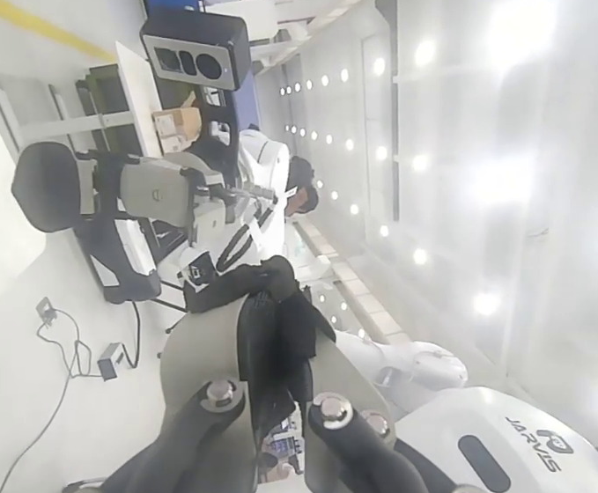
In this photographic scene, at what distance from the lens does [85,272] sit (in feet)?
7.625

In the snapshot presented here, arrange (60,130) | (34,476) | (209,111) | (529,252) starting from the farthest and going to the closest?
(529,252)
(60,130)
(34,476)
(209,111)

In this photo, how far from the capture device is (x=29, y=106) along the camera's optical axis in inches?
85.01

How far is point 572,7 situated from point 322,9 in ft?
12.101

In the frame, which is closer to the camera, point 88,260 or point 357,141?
point 88,260

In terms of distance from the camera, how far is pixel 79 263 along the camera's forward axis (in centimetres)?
229.7

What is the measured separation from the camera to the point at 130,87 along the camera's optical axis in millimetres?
1844

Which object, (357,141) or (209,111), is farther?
(357,141)

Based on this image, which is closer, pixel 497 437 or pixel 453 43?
pixel 497 437

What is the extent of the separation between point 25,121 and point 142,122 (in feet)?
2.242

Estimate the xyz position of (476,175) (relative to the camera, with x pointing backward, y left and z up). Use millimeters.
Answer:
(-5117, -2177, 797)

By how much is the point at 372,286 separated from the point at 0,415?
235.16 inches

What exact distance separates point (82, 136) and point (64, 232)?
2.767 ft

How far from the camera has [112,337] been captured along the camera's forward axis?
244.2cm

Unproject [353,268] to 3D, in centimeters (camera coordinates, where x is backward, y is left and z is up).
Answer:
(-705.8, -96.4, -47.7)

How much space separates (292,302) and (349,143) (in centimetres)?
750.6

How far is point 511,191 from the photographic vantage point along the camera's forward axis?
15.386ft

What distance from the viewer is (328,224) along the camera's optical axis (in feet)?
24.222

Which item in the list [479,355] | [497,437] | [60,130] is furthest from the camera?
[479,355]

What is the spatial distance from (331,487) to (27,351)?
1935mm

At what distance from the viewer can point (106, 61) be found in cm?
377.9

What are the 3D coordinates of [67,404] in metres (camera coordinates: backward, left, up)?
(-1.734, 1.106, -0.762)

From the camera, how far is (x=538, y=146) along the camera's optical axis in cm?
439.0
